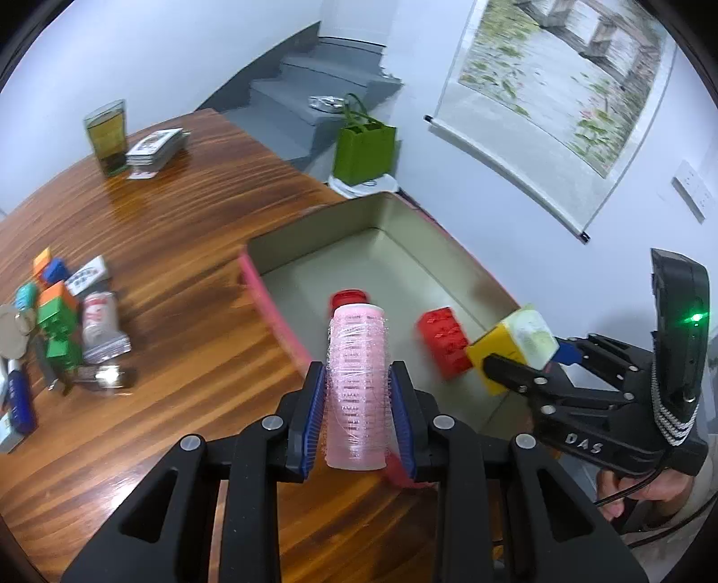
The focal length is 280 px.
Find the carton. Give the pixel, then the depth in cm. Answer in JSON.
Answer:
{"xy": [516, 345], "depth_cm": 15.2}

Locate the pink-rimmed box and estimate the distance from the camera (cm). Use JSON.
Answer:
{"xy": [269, 310], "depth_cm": 17.9}

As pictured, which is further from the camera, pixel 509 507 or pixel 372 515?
pixel 372 515

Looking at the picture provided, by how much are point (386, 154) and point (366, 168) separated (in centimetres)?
13.2

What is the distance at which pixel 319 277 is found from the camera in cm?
26.8

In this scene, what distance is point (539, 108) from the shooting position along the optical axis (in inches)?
23.09

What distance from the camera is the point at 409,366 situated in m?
0.232

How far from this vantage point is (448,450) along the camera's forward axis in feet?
0.217

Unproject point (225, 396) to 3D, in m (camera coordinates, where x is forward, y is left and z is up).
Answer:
(0.188, 0.099, -0.075)

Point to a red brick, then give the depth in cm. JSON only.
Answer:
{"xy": [442, 343], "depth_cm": 22.8}

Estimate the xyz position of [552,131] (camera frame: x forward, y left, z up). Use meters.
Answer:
(0.597, -0.652, 0.555)

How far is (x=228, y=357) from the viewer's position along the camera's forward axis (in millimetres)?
207

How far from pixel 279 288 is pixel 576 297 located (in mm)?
1054

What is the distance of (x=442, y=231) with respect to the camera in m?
0.259

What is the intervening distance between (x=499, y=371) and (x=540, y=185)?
91.4cm

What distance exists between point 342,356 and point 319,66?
5.492ft

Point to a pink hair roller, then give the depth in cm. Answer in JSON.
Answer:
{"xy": [357, 386], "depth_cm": 10.4}

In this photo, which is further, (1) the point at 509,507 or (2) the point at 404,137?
(2) the point at 404,137

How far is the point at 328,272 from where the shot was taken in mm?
274

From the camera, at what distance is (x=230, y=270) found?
25.6cm

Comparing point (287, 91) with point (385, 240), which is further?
point (287, 91)
